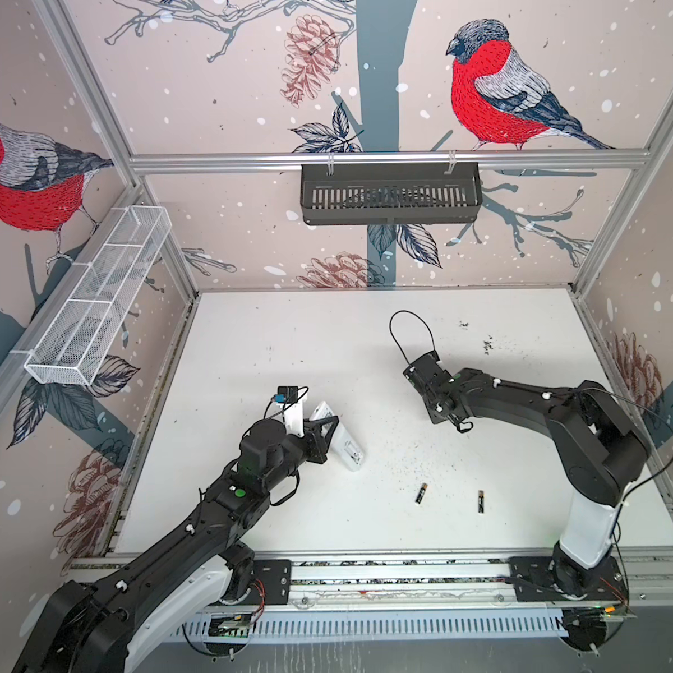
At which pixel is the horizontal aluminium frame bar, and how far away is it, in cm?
(325, 159), 93.5 cm
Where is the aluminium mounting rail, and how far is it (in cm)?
(408, 580), 75.9 cm
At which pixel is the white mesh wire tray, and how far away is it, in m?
(102, 291), 0.818 m
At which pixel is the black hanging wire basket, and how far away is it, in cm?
(334, 194), 97.9 cm
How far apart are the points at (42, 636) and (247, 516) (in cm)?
24.7
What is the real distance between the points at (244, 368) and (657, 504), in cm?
98.0
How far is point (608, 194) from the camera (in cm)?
105.0
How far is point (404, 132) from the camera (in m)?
0.950
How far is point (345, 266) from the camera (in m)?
1.245
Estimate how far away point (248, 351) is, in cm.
111.0
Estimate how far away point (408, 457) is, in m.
0.906
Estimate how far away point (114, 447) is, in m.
0.926
